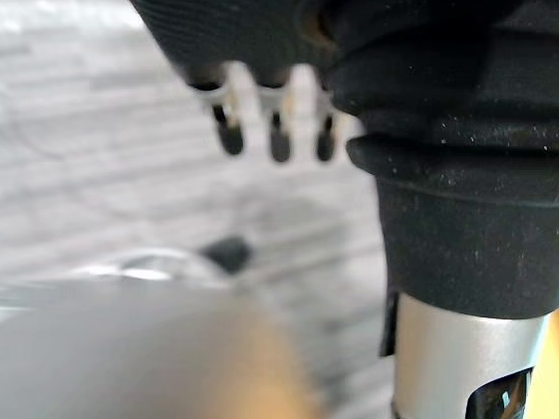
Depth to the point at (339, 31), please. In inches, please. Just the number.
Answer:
2.6
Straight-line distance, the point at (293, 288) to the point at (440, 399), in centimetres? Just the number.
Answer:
48.4
